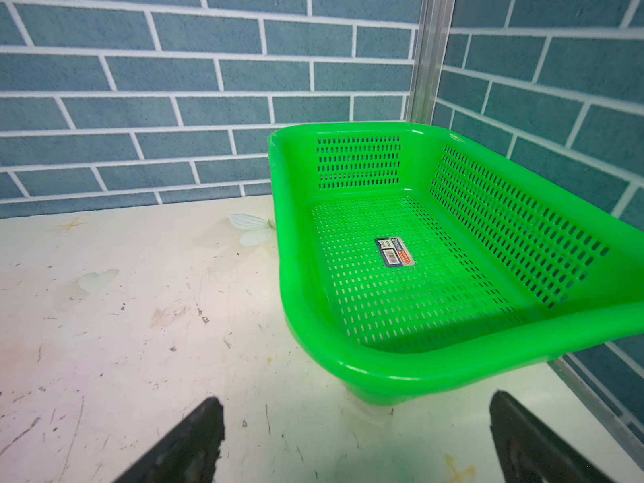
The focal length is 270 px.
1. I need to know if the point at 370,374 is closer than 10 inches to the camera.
yes
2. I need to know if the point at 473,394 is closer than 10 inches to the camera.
yes
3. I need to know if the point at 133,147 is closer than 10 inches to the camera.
no
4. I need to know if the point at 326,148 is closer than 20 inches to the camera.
yes
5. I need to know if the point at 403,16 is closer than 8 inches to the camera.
no
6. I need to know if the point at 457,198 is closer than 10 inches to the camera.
no
